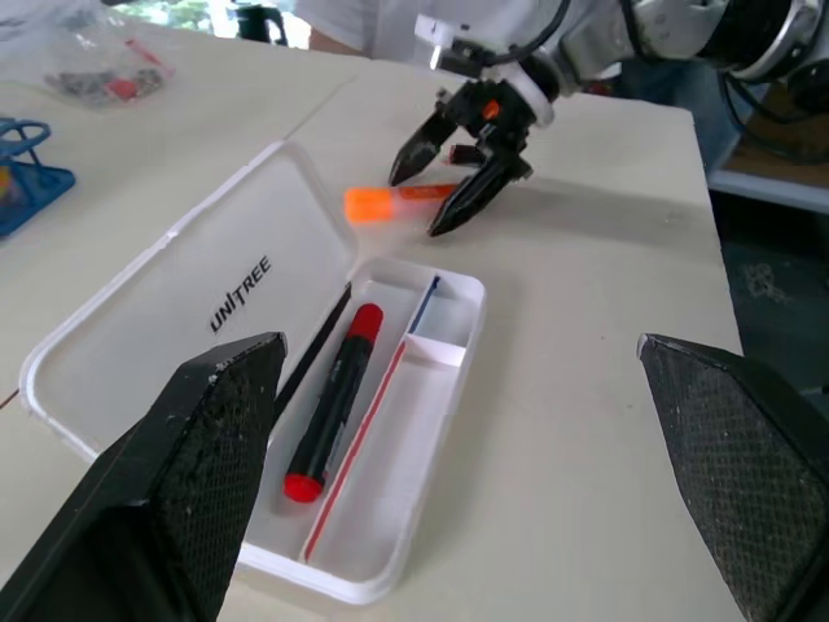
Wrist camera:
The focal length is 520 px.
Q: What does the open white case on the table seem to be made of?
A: Rigid plastic
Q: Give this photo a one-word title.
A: Robotics
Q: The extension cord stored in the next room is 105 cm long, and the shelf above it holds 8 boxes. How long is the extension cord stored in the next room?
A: The extension cord is 105 cm long.
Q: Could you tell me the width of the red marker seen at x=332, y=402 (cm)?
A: 1.6 cm
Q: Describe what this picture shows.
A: A robot gripper reaches for an orange pen-like object on a pale table, beside an open white case holding a black marker with red ends, with another gripper's dark fingers in the foreground.
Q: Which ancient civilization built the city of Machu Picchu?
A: Machu Picchu was built by the Inca civilization.
